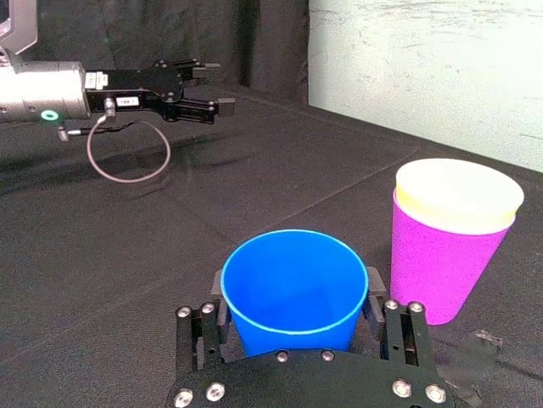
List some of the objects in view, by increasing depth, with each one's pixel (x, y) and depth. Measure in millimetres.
yellow cup: [453, 195], 170 mm
purple cup: [434, 268], 183 mm

